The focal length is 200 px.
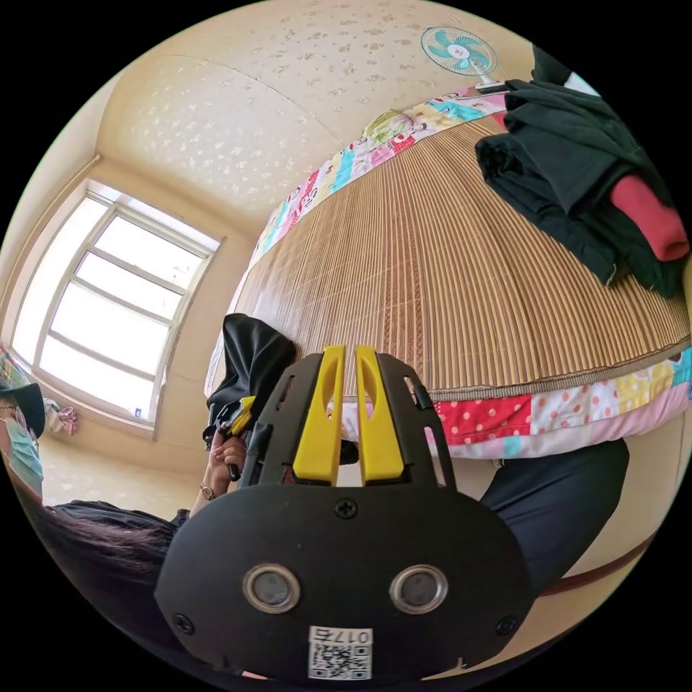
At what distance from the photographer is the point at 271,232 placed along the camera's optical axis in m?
1.158

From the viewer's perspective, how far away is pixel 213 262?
1483 millimetres

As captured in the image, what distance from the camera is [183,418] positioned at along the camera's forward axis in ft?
3.999

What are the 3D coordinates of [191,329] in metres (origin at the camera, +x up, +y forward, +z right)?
(0.187, 1.357, -1.268)

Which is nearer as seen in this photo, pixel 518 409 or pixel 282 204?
pixel 518 409

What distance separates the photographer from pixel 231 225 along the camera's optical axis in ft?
4.993

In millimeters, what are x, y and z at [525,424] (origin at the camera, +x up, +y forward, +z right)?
(-84, 178, 211)

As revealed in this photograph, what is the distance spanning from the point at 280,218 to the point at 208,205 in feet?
3.055

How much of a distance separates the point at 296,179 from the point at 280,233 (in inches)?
25.27

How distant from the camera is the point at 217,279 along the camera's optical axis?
1512mm

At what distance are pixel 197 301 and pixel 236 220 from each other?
2.721 feet

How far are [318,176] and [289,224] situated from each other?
44.8 centimetres

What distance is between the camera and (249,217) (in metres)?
1.452

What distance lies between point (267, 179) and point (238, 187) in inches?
10.83

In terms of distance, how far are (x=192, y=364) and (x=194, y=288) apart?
646 millimetres

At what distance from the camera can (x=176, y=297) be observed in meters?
1.377

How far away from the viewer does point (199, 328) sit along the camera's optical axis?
1.398 meters

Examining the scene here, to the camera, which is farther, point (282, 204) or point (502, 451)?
point (282, 204)

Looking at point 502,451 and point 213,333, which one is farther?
point 213,333

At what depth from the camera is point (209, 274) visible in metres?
1.471

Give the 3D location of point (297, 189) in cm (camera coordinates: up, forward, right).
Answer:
(118.7, 117.6, -36.8)
